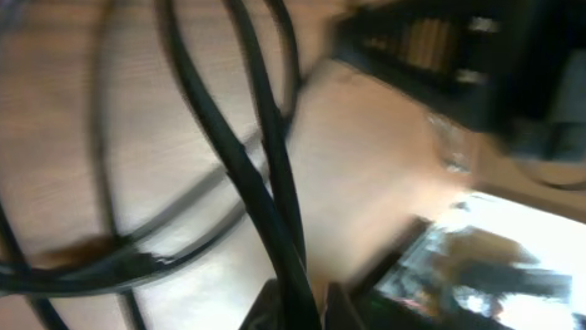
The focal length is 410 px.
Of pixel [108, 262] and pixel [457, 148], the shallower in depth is pixel [108, 262].
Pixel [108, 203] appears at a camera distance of 9.2 in.
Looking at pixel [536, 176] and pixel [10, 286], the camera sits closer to pixel [10, 286].
